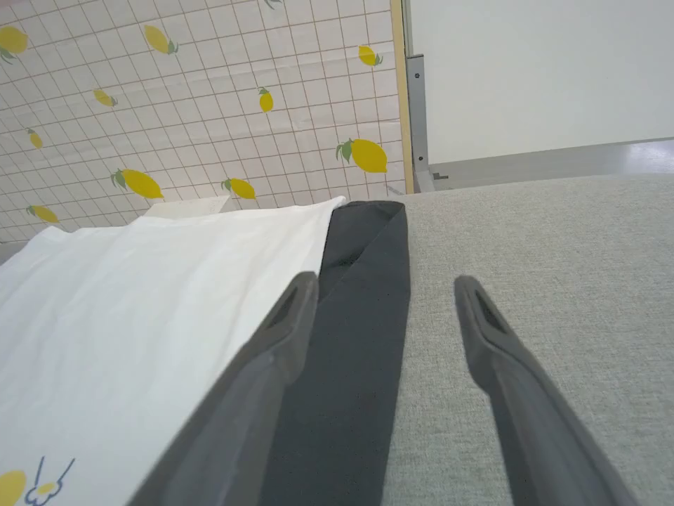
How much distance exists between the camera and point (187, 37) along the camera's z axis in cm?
71.0

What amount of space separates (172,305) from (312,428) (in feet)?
0.518

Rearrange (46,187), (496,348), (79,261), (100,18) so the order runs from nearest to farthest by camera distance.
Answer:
1. (496,348)
2. (79,261)
3. (100,18)
4. (46,187)

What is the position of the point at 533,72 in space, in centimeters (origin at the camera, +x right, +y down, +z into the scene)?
(48.1, -44.2, 79.3)

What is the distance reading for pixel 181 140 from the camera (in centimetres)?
85.3

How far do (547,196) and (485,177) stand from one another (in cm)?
73.4

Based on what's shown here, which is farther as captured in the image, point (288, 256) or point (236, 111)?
point (236, 111)

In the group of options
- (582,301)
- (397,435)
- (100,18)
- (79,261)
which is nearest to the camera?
(397,435)

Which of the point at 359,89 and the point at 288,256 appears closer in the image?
the point at 288,256

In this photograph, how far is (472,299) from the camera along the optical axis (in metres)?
0.091

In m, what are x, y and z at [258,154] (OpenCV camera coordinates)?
(-0.187, -0.237, 0.853)

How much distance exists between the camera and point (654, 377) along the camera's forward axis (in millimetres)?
151

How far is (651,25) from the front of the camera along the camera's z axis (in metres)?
0.694

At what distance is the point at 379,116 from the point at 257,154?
30.7 cm

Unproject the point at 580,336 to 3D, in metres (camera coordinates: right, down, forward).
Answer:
(0.133, 0.046, 0.176)

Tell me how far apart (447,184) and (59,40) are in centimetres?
97.2

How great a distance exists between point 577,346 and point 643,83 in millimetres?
993

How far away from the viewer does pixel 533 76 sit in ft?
2.623

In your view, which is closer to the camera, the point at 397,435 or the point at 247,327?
the point at 397,435

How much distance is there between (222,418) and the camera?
6.4 cm

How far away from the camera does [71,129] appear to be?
33.99 inches

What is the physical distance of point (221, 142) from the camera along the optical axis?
2.767ft

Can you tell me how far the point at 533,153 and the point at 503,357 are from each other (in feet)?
3.409
